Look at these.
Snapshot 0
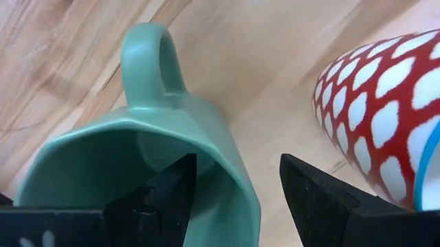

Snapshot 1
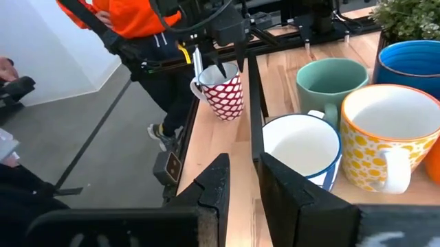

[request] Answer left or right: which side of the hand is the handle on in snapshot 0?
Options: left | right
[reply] left
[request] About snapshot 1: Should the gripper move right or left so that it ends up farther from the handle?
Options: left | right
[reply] left
